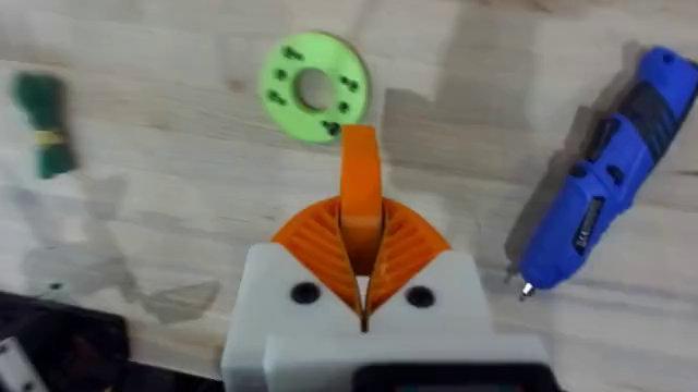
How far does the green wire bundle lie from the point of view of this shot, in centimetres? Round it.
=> 37
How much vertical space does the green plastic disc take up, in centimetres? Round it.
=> 2
